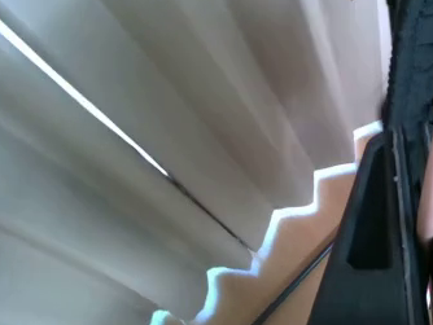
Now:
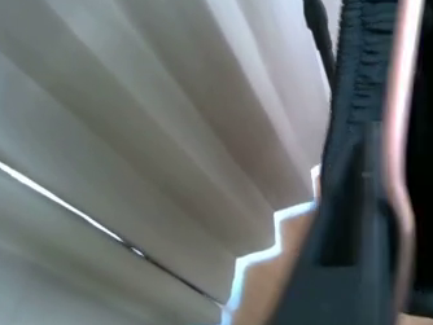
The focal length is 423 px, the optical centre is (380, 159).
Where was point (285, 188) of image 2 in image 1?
[329, 148]
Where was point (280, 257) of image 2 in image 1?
[315, 214]
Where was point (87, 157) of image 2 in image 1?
[146, 90]
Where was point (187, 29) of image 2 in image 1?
out of view
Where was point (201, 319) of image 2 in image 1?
[232, 261]
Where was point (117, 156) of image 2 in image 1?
[173, 92]
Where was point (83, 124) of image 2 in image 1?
[146, 57]
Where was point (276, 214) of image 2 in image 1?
[317, 173]
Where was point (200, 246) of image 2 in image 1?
[239, 192]
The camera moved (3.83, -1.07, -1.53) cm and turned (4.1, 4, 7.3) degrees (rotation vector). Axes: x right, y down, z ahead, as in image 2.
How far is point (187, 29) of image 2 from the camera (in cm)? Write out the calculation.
In image 1: out of view, so can't triangulate
Depth: about 76.3 cm
